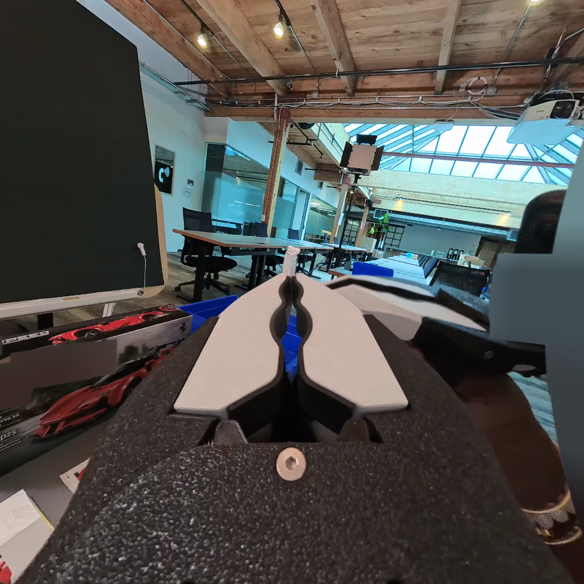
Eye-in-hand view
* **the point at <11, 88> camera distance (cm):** 31.2
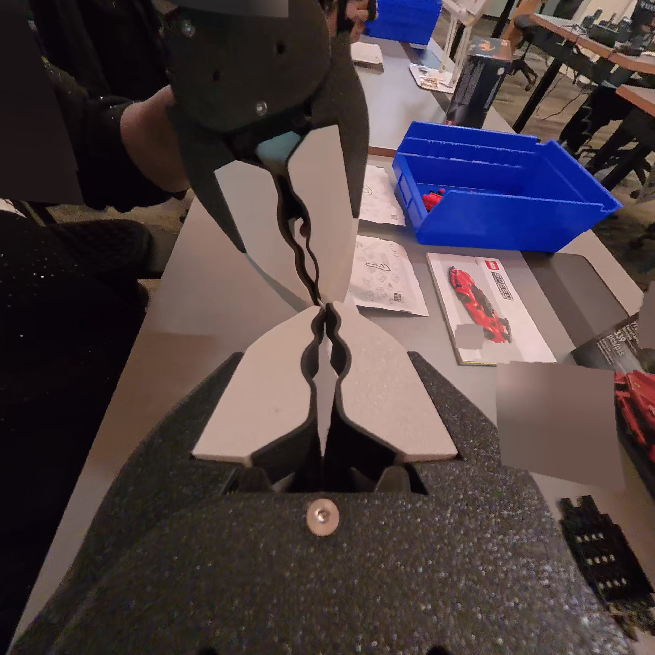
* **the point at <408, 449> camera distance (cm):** 6.5
